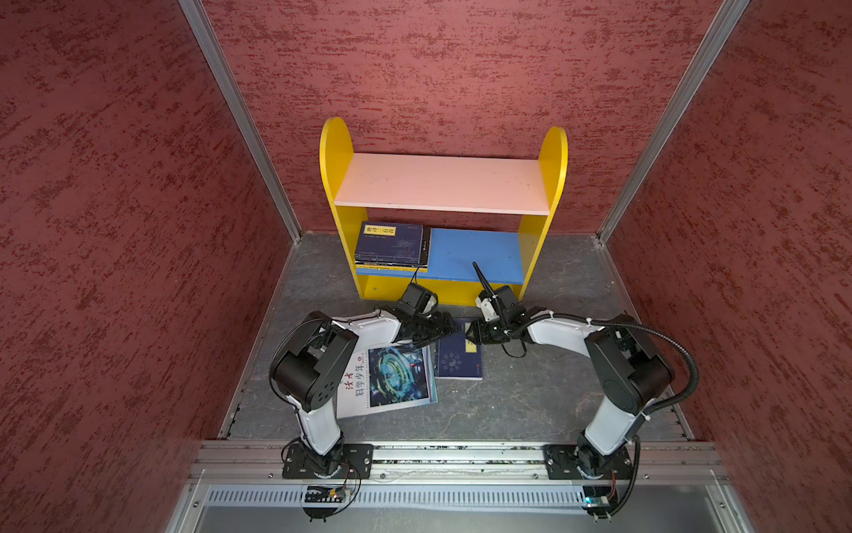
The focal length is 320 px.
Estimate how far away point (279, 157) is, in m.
1.034
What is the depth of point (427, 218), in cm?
121.9
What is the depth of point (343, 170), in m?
0.828
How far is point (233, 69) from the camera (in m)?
0.840
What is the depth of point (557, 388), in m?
0.874
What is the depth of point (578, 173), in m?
1.080
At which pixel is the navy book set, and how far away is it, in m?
(387, 244), 0.949 m
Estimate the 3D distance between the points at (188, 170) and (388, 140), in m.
0.514
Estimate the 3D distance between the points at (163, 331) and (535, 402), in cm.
87.5
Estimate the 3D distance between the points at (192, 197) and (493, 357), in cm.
86.0
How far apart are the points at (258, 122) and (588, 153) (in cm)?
101.5
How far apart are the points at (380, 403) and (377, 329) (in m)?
0.324
